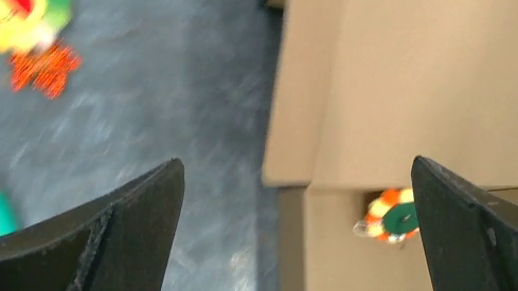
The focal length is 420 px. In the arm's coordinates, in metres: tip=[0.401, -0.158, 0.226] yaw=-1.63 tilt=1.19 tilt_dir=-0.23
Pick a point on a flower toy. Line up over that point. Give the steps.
Flower toy: pixel (16, 1)
Going straight down, the gripper lands at: (194, 203)
Error right in the picture ~ -0.141 m
Error up in the picture ~ 0.136 m
Picture right, in the arm's axes = (cos(yaw), sin(yaw)) = (cos(-1.63), sin(-1.63)) = (-0.059, -0.998)
Picture up, in the arm's axes = (-sin(yaw), cos(yaw)) = (0.998, -0.059)
Move = error right * picture right + error up * picture up = -0.141 * (-0.059, -0.998) + 0.136 * (0.998, -0.059) = (0.144, 0.133) m
Goal = tip + move = (0.401, -0.158) + (0.144, 0.133) = (0.545, -0.025) m
Length of the move = sqrt(0.144**2 + 0.133**2) = 0.196 m
Lined up to begin with (within 0.02 m)? 0.196 >= 0.02, so no
